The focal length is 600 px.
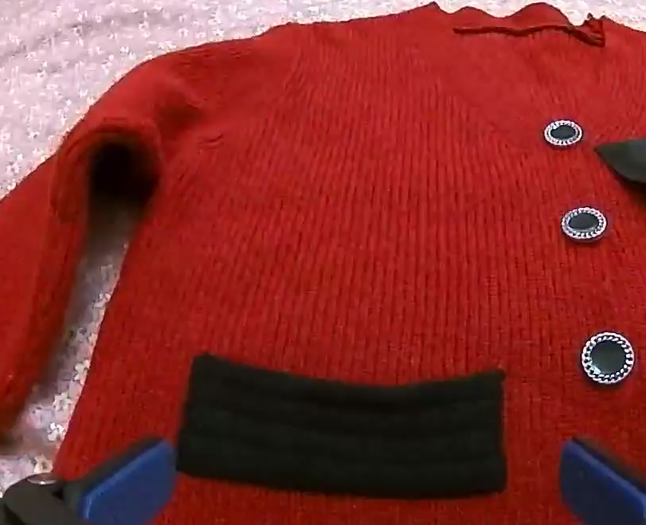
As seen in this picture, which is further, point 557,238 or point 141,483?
point 557,238

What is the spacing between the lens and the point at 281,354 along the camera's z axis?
24.3cm

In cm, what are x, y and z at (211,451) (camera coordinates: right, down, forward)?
(-4.4, 7.2, 22.0)

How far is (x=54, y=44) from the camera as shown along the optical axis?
1.649 ft

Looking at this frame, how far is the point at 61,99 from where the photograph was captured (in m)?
0.424

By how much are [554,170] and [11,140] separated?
1.209 ft

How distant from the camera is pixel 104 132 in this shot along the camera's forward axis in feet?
0.868

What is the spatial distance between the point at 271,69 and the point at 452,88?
0.393 ft

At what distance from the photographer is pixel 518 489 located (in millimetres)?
197

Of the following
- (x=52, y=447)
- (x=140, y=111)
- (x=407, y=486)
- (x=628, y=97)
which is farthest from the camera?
(x=628, y=97)

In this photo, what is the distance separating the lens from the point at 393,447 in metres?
0.214

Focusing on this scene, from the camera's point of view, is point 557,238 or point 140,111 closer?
point 557,238

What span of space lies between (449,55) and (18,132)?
1.044ft

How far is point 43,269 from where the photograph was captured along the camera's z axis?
0.840 ft

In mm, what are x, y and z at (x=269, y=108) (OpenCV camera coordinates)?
(-33, -94, 356)

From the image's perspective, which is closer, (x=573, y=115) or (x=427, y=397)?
(x=427, y=397)

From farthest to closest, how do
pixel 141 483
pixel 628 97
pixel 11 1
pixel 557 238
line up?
pixel 11 1 > pixel 628 97 > pixel 557 238 > pixel 141 483

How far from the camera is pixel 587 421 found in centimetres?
20.8

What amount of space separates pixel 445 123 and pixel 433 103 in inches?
0.82

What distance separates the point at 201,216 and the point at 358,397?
0.421 feet

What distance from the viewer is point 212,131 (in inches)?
13.58

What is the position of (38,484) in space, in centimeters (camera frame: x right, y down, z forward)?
(-4.9, 3.7, 8.9)

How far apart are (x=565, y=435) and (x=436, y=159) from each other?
0.165 metres
